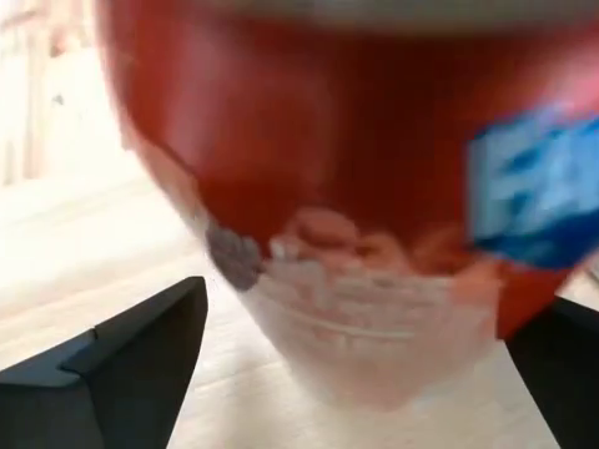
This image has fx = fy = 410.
Is the spot at column 50, row 172 less than 11 cm out from the lens? (yes/no)
=> No
In the actual world, the spot at column 50, row 172 is how far from the spot at column 564, row 391 (cm)?
=> 26.9 cm
Depth ordering question: the spot at column 99, row 114 in front of the spot at column 503, row 397 relative to the camera? (yes/no)
=> No
What's the distance from my viewpoint to the spot at column 564, row 391 (cm)?
=> 7.8 cm
